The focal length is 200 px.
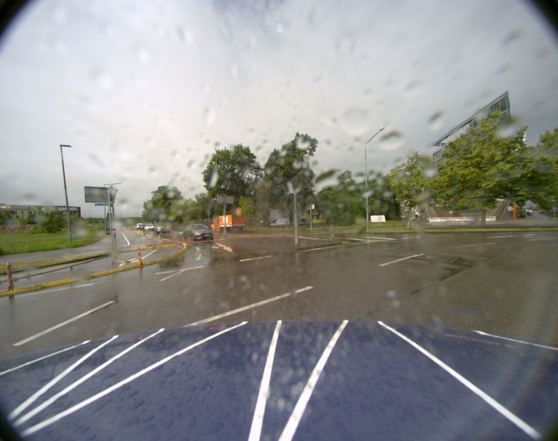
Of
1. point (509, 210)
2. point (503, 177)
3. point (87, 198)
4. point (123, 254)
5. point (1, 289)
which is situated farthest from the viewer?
point (509, 210)

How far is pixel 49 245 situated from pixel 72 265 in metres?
11.7

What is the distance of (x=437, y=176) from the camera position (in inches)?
845

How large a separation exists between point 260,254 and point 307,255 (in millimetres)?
2409

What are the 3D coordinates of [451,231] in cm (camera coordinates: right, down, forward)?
(1865, 94, 2135)

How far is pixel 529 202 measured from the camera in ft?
69.8

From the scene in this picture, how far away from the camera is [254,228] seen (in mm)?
32206

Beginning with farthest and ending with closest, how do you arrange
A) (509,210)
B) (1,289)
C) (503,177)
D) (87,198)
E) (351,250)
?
1. (509,210)
2. (503,177)
3. (87,198)
4. (351,250)
5. (1,289)

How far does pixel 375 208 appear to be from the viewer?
57860 millimetres

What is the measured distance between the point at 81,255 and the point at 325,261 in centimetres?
1508

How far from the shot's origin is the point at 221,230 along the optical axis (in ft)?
93.6

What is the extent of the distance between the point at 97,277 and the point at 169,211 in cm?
5988

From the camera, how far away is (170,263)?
28.6 ft

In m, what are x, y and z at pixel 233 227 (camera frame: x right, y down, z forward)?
(-6.36, 0.67, 26.66)

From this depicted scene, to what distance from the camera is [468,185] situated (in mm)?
21275

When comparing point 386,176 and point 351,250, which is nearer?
point 351,250

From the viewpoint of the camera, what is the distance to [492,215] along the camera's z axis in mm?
41246

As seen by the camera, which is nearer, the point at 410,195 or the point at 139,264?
the point at 139,264

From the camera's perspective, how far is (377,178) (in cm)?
7714

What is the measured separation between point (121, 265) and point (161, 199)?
61.3 metres

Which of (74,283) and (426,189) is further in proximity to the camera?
(426,189)

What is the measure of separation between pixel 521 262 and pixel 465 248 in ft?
11.3

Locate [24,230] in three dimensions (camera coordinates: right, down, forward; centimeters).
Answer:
(-6054, 177, 4636)
